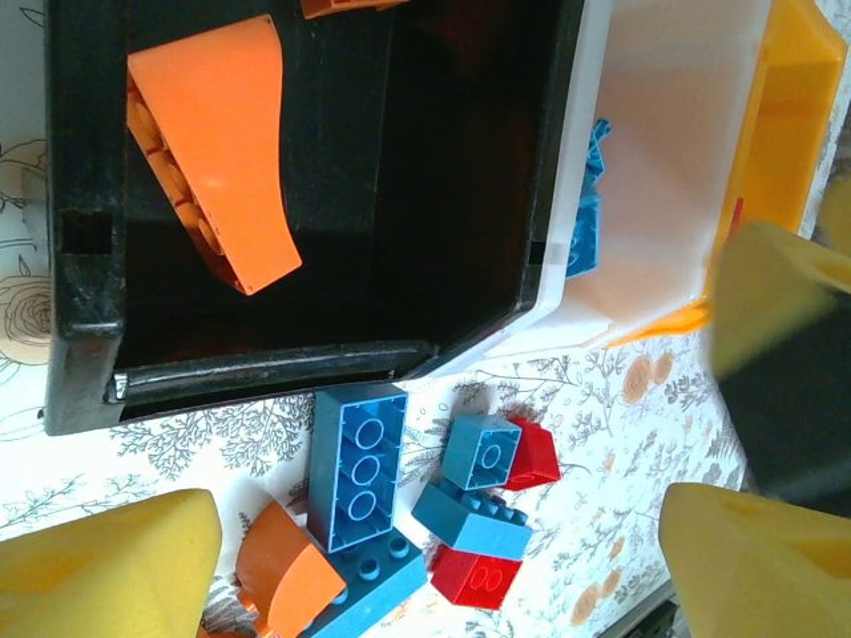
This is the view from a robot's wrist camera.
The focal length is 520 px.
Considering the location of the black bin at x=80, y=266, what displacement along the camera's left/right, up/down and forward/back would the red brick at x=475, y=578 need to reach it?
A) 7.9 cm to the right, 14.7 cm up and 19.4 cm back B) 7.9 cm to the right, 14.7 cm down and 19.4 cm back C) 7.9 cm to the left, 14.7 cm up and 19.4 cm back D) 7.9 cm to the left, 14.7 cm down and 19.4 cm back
C
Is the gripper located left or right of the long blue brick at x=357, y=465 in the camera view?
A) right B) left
A
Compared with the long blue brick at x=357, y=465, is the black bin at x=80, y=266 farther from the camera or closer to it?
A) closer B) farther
A
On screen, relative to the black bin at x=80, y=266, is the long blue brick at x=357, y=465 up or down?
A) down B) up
A
